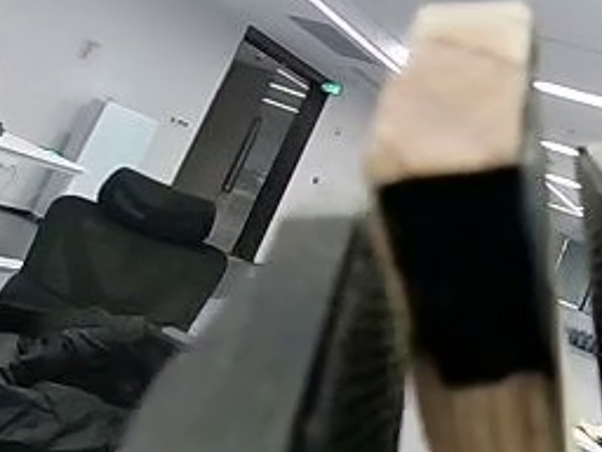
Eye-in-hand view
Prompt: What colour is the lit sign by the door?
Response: Green.

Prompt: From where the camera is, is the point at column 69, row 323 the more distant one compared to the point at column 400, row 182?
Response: Yes.

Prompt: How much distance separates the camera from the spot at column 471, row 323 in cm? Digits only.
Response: 7.1

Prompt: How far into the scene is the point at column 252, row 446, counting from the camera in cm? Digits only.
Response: 5.8

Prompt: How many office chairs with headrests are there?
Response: There is one office chair with a headrest.

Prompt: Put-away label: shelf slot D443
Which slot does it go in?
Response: Slot D443.

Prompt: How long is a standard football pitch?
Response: A standard football pitch is usually about 100 to 110 metres long.

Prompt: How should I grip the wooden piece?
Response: Squeeze it gently but firmly by its sides.

